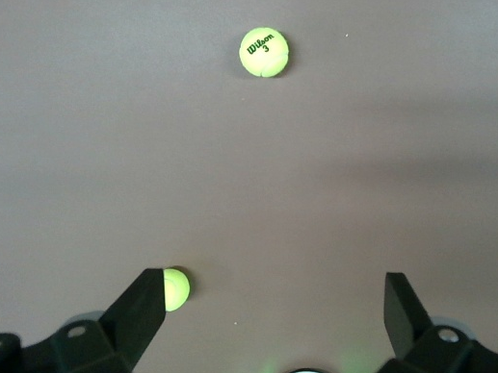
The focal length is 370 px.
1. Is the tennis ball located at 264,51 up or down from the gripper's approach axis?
up
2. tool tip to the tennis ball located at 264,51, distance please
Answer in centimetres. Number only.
39.0
